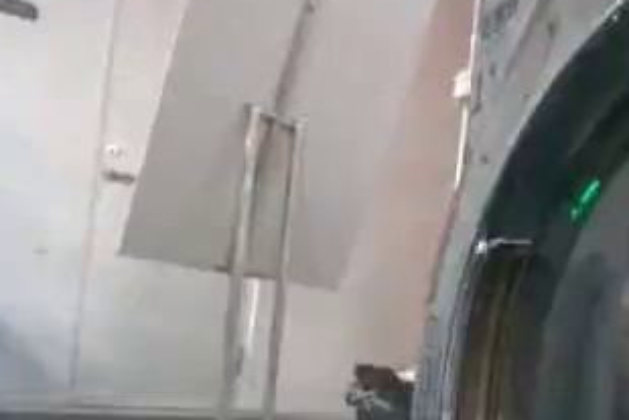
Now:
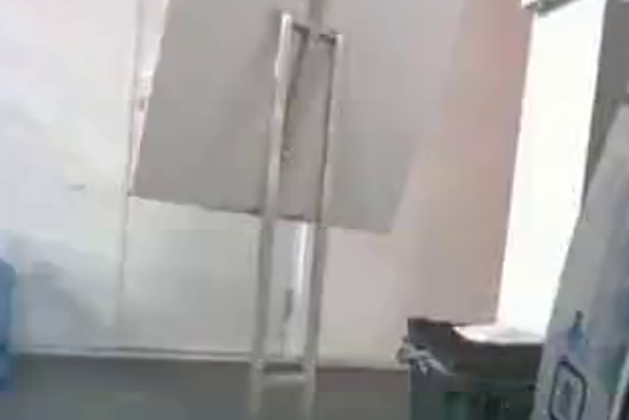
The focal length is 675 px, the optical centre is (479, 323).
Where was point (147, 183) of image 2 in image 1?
[132, 244]
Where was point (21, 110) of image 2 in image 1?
out of view
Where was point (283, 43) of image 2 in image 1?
[252, 129]
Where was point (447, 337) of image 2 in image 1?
[389, 380]
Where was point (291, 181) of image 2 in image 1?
[256, 243]
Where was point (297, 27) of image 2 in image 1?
[264, 117]
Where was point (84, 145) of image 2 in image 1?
[47, 212]
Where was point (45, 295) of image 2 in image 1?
[1, 353]
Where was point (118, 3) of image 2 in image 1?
[87, 84]
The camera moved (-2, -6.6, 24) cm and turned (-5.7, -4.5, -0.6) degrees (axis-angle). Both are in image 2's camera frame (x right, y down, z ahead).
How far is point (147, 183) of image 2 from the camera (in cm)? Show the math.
Same point in image 1: (132, 244)
Lens distortion: small
With the camera's turn undone = (132, 244) rotated by (5.7, 4.5, 0.6) degrees = (193, 176)
Parallax in x = 193 - 147 = 46 px
Pixels from centre = 193 - 479 = -286 px
Depth = (focal length * move right - pixels from centre * move ahead) / parallax = (675 * (-2) - (-286) * 24) / 46 = (-1350 - (-6864)) / 46 = 5514 / 46 = 119.9 cm
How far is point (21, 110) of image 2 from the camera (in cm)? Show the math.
Same point in image 1: out of view, so can't triangulate
Estimated depth ≈ 261.2 cm
